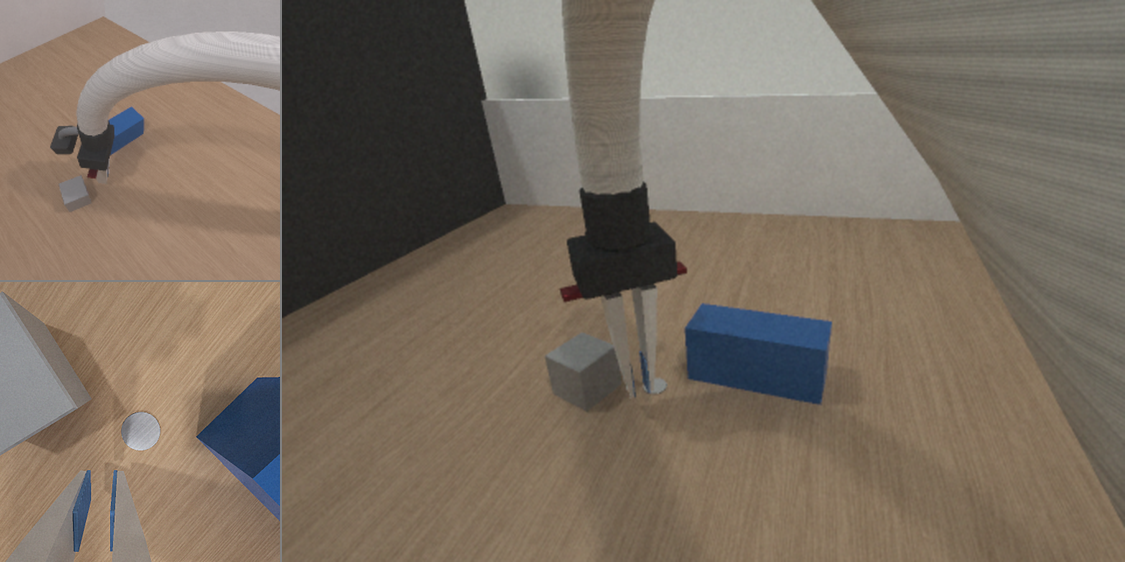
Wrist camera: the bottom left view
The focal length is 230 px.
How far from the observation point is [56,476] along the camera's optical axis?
0.482 ft

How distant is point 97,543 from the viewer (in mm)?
158

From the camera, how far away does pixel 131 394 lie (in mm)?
142

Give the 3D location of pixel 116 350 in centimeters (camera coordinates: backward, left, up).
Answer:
(-13.7, 1.4, 4.3)

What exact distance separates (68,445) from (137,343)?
75 mm

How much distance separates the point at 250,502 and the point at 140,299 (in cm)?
14.9

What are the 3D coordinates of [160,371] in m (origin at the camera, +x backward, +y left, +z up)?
(-0.141, -0.012, 0.031)

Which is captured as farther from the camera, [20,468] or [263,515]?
[263,515]

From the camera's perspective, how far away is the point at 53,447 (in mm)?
144

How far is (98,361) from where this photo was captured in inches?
5.38

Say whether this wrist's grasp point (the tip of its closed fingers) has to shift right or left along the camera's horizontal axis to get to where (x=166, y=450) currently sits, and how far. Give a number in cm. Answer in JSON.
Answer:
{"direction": "right", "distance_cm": 3.8}

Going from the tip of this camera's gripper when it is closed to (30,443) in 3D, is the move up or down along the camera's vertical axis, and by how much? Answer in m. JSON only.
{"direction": "up", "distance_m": 0.021}

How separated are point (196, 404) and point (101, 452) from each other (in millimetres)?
67

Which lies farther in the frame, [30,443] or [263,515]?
[263,515]

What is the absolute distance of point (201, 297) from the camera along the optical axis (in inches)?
5.34

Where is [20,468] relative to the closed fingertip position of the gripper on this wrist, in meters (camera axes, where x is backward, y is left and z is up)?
(-0.018, 0.056, 0.005)

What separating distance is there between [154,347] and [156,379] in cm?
1.8

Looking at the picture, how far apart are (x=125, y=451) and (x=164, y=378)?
0.169 ft

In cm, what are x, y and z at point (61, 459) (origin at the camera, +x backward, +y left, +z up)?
(-14.5, 5.0, -2.3)

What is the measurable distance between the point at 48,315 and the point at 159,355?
6.8cm

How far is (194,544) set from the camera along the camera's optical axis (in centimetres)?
16.4

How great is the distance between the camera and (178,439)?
0.491 feet

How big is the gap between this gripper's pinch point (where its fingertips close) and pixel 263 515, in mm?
117

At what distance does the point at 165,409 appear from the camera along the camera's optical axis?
14.5 cm
